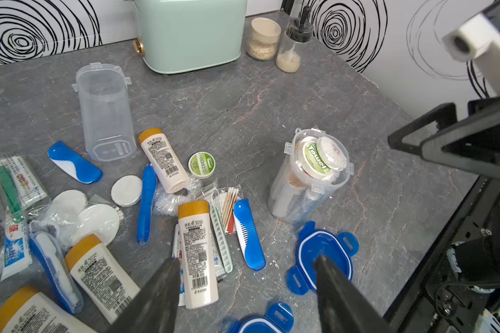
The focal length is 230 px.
Q: How much approach distance remains between the fingertips and the toothpaste tube at column 18, row 251?
A: About 124 mm along the axis.
Q: How much approach distance remains between the fingertips and the green sachet at column 9, row 188?
A: About 184 mm along the axis.
Q: lateral delta fingertips to the toothpaste tube at column 18, row 251
A: Approximately 268 mm left.
